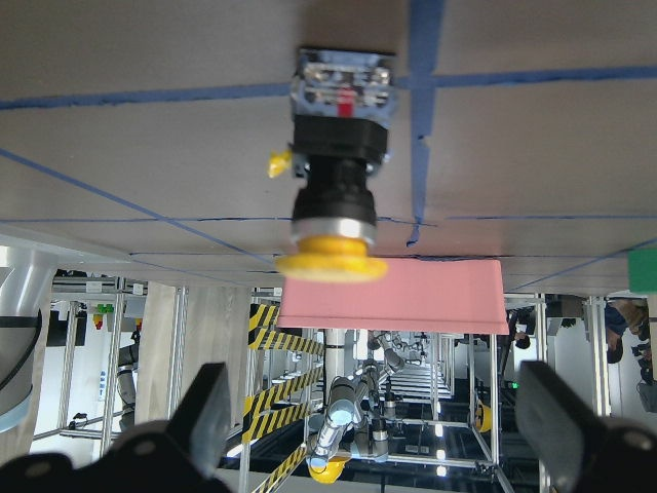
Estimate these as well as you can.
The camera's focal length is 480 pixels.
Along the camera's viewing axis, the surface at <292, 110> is 17.7 cm out.
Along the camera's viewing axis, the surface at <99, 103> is 19.3 cm out.
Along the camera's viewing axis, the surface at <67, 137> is 23.5 cm out.
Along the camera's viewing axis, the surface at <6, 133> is 23.2 cm out.
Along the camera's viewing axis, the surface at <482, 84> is 16.3 cm out.
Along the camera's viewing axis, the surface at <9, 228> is 50.3 cm out.
